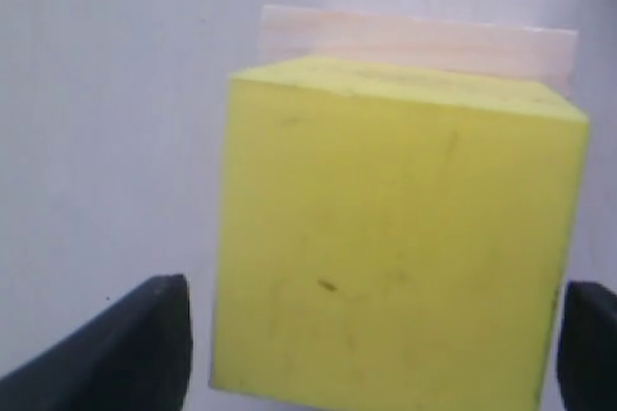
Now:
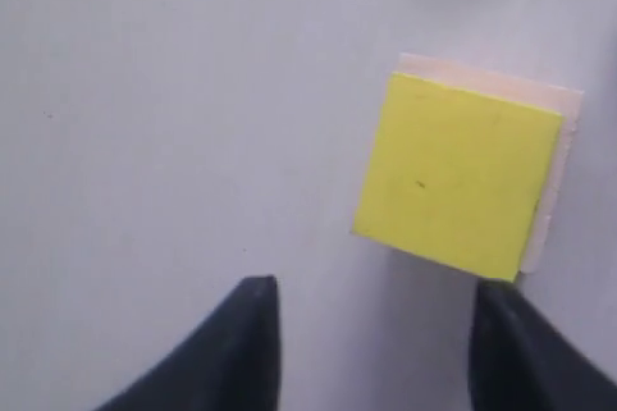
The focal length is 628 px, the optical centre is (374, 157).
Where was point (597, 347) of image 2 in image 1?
hidden
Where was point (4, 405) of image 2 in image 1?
out of view
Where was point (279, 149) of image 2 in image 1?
[125, 158]
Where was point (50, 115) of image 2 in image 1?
out of view
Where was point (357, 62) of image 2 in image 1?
[212, 13]
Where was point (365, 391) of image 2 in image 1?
out of view
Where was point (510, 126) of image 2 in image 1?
[486, 154]
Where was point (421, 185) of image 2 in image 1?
[330, 288]
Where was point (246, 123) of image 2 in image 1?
[67, 128]
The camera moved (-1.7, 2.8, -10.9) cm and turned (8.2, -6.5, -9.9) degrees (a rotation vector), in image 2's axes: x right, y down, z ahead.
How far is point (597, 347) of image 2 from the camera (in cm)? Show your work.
Same point in image 1: hidden, so can't triangulate
Depth ≈ 33.3 cm
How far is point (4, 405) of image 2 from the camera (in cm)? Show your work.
Same point in image 1: out of view, so can't triangulate
Depth ≈ 43.0 cm
